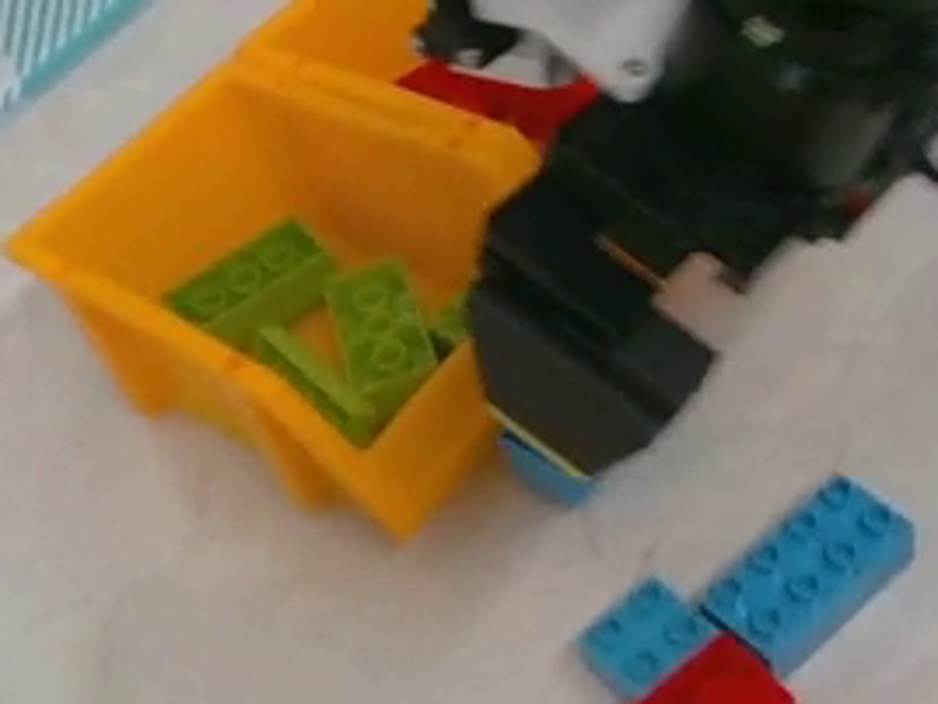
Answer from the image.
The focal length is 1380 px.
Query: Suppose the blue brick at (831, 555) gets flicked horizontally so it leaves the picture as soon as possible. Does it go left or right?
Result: right
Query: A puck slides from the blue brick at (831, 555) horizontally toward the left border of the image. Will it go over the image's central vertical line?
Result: yes
